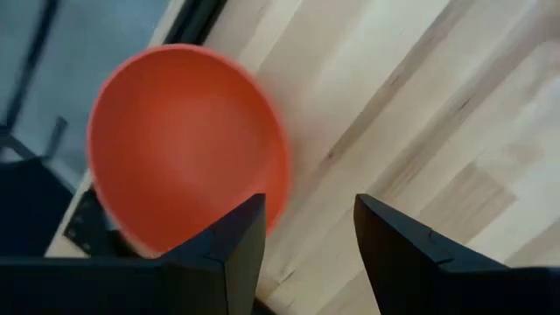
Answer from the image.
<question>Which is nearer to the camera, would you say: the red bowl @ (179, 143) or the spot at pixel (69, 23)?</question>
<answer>the red bowl @ (179, 143)</answer>
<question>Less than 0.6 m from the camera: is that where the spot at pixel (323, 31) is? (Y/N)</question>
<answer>Y</answer>
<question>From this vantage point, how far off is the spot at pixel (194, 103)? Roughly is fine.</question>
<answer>26 cm</answer>
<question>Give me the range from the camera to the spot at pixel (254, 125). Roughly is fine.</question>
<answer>26 cm</answer>
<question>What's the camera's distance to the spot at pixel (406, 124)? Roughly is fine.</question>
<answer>23 cm</answer>
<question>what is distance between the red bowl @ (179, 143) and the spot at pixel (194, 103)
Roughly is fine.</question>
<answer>4 cm</answer>
